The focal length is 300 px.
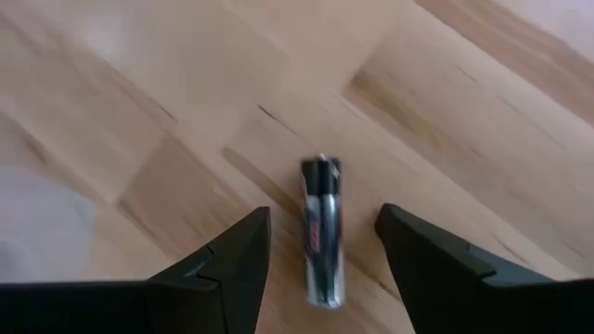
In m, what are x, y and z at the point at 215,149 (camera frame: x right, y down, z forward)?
(-0.033, -0.007, 0.114)

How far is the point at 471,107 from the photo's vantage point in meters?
0.107

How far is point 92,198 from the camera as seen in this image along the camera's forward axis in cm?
11.8

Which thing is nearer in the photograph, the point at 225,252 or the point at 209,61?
the point at 225,252

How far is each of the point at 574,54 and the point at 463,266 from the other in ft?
0.311

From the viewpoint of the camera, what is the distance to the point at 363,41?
110mm

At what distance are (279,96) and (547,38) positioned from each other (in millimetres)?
96

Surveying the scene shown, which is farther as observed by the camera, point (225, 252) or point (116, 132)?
point (116, 132)

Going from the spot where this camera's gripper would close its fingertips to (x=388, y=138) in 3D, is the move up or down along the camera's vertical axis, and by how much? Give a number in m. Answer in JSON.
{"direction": "up", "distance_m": 0.029}

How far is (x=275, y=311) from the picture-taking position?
0.369 ft

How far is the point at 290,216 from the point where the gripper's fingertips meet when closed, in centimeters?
1.5

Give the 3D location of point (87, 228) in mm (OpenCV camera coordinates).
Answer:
(-85, 24, 118)

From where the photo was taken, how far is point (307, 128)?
0.365 feet

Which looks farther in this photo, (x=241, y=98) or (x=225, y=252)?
(x=241, y=98)

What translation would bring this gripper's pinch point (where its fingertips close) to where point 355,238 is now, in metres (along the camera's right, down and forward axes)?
(0.008, 0.007, 0.001)

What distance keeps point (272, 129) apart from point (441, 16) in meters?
0.073

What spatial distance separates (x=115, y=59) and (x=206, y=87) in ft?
0.128

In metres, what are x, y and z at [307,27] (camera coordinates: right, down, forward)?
(0.002, -0.052, 0.111)

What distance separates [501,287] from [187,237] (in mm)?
101

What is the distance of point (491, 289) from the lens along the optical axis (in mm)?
54

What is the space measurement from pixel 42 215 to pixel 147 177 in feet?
0.155

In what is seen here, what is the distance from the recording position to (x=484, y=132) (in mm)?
106

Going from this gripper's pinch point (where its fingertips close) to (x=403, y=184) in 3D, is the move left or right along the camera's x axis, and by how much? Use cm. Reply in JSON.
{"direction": "right", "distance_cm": 2.6}

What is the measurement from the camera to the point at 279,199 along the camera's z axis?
0.112m

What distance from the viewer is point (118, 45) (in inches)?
4.62
